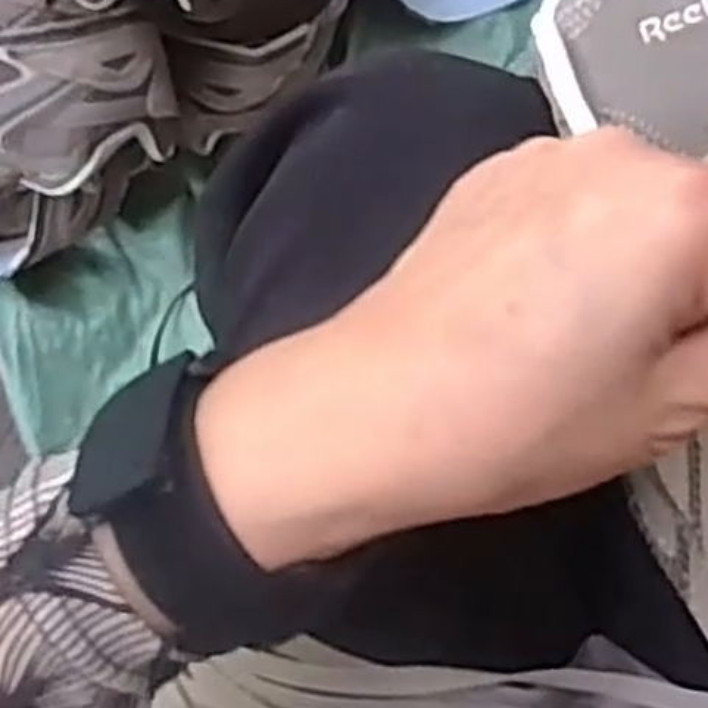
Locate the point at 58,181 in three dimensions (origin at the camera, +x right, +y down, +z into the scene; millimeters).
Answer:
(-177, -106, 670)

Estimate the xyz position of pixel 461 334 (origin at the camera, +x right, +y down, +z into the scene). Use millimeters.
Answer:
(21, -4, 209)

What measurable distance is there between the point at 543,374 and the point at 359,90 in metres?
0.162

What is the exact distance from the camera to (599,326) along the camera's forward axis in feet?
0.670

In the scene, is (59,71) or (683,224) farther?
(59,71)

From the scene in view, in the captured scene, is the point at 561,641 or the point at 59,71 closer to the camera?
the point at 561,641

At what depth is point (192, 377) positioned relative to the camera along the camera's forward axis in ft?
0.762

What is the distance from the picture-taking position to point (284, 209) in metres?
0.350

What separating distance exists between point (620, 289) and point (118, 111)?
496mm

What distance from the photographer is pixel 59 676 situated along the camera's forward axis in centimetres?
22.5

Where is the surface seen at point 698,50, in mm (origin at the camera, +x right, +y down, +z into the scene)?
(93, -82, 282)

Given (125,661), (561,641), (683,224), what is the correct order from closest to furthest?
(683,224) → (125,661) → (561,641)

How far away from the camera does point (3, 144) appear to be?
648mm

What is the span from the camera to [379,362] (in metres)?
0.215

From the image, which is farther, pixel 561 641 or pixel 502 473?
pixel 561 641

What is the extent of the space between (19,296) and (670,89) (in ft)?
2.084

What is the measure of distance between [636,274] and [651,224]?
1.0cm

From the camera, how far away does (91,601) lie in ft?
0.726

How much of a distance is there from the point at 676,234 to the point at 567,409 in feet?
0.129

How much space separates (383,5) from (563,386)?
0.628 m

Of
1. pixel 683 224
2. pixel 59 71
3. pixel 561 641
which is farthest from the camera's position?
pixel 59 71

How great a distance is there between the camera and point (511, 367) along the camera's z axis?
0.676 feet

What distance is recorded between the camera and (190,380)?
0.759 feet
